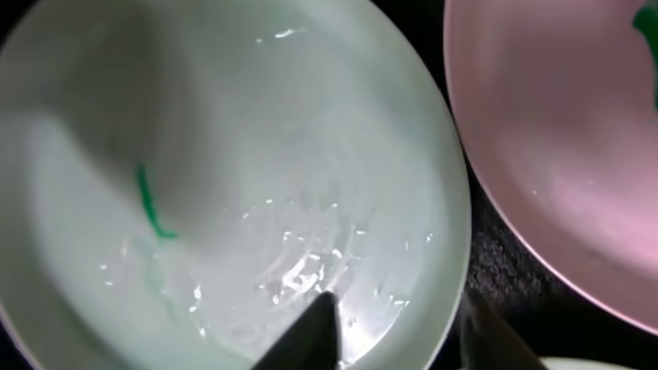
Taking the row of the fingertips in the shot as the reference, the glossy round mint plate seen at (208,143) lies above it.
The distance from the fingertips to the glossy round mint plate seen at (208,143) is 10.7 centimeters.
